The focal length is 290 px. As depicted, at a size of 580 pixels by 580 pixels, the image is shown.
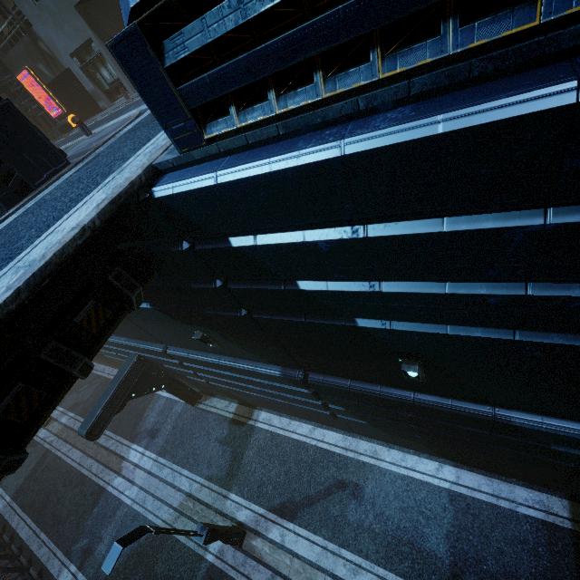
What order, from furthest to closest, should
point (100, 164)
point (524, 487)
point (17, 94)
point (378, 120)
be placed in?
point (17, 94)
point (524, 487)
point (100, 164)
point (378, 120)

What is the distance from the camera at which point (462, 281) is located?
10.9 feet

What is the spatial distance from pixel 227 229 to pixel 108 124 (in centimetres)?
1094

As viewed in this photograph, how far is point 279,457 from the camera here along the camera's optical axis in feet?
41.6

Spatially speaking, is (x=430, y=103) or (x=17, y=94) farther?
(x=17, y=94)

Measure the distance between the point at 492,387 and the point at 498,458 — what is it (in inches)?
156

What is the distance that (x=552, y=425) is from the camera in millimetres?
5348

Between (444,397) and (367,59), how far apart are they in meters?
6.40

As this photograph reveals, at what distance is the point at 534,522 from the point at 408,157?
12.0 meters

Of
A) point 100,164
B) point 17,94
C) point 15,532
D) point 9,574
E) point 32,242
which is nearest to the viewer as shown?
point 32,242

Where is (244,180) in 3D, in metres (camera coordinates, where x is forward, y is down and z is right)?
(3.10, -1.17, -0.49)

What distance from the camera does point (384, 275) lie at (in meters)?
3.52

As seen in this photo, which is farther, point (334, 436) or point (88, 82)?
point (88, 82)

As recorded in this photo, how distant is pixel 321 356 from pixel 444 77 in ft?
18.3

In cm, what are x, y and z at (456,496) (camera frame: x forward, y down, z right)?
(966, 687, 554)

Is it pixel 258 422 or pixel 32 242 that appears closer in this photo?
pixel 32 242

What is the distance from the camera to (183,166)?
3809 mm

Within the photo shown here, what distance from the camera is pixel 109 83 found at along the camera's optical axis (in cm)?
1761

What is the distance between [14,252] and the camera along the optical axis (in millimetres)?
3893

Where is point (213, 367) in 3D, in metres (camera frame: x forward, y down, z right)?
(10.31, 2.76, -2.72)

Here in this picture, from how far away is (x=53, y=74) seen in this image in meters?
18.0

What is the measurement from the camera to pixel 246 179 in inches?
121

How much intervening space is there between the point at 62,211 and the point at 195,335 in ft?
15.6
